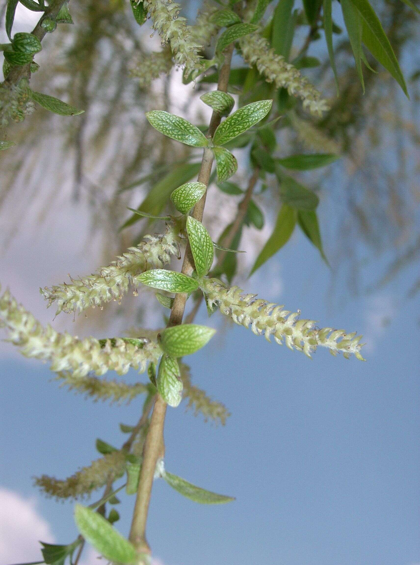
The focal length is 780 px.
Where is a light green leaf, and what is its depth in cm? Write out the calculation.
Position in the image: (195, 491)
Edge pixels: (163, 478), (230, 502)
Span in pixels = sqrt((230 - 163)**2 + (502 - 478)**2) = 71 px
Actual span ~ 1.5 cm
Depth = focal length * actual span / span in pixels = 780 * 1.5 / 71 = 16.5 cm
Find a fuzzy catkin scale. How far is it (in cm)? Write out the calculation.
Position in the image: (278, 321)
Edge pixels: (202, 290), (363, 359)
Span in pixels = sqrt((363 - 202)**2 + (359 - 290)**2) = 175 px
Actual span ~ 3.6 cm
Depth = focal length * actual span / span in pixels = 780 * 3.6 / 175 = 16.0 cm
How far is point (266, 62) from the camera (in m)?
0.220
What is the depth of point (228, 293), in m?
0.166
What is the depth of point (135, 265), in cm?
17.5
